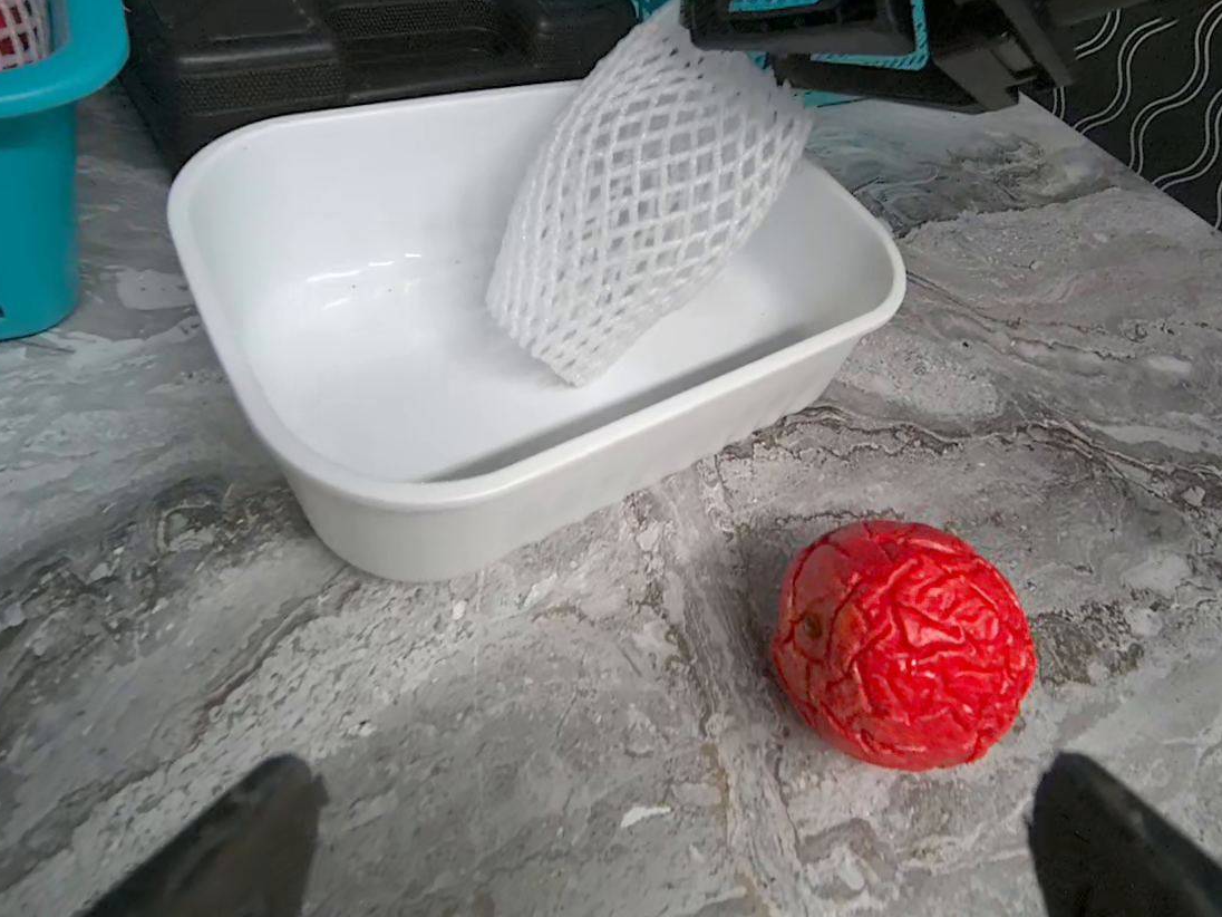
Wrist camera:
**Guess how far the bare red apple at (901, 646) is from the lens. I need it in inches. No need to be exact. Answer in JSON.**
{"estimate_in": 8}

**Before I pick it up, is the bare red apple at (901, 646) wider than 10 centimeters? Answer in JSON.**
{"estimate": false}

